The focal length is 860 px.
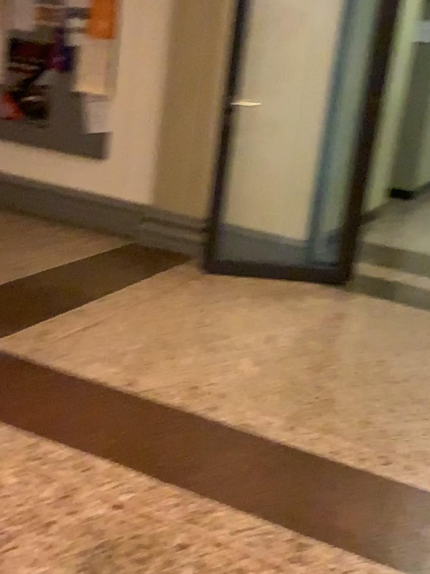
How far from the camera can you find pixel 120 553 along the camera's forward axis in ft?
7.78

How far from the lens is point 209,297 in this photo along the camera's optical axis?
470cm

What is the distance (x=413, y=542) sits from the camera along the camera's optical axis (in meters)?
2.63

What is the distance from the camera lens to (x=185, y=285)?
4849mm

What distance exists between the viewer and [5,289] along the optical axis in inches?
173

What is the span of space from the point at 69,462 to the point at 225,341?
1407mm

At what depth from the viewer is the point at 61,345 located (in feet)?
12.4

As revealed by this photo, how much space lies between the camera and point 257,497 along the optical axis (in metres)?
2.76

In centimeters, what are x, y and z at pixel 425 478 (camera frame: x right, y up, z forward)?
(74, -67, 304)

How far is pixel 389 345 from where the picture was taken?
14.2 feet

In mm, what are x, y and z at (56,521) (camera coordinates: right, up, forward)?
(-454, -674, 2479)

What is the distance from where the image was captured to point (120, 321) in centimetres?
417

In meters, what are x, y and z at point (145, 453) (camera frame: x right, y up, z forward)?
(-0.24, -0.57, 2.95)
